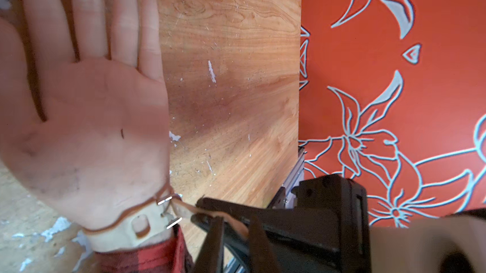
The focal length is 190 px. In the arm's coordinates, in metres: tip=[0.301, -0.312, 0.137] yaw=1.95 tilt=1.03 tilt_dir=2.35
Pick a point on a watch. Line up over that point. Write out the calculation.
Watch: pixel (136, 228)
Where the gripper would land: (116, 171)
Gap right in the picture: about -0.007 m (as if seen from straight overhead; perspective puts the point's pixel right of the landing spot)
Gap up in the picture: about -0.029 m
Picture right, in the arm's axes = (cos(yaw), sin(yaw)) = (cos(1.95), sin(1.95)) = (-0.370, 0.929)
Picture up, in the arm's axes = (-sin(yaw), cos(yaw)) = (-0.929, -0.370)
Move = gap right * picture right + gap up * picture up = -0.007 * (-0.370, 0.929) + (-0.029) * (-0.929, -0.370) = (0.030, 0.004) m
Goal = tip + move = (0.301, -0.312) + (0.030, 0.004) = (0.331, -0.308) m
Distance to move = sqrt(0.030^2 + 0.004^2) = 0.030 m
Lined up before the move (within 0.02 m)? 0.030 >= 0.02, so no
